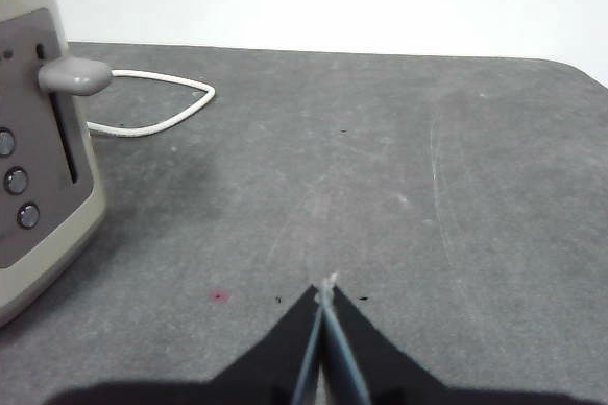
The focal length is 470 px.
How far is the button displaced sideways from the gripper fingers? Tell me briefly. From here, 15.2 centimetres to the left.
How far in the gripper's pointing direction does the button lie beyond the fingertips? Tell me briefly. 10.2 centimetres along the approach axis.
